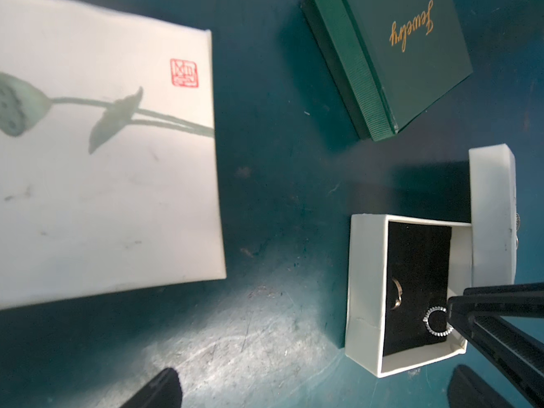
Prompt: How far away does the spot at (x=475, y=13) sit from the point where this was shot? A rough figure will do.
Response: About 21cm.

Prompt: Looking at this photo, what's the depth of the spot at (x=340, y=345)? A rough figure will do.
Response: The depth is 17cm.

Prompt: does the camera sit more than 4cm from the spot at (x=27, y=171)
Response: yes

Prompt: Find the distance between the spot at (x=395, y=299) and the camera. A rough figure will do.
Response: Its depth is about 17cm.

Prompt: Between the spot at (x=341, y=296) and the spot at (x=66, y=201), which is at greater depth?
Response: The spot at (x=341, y=296) is further.

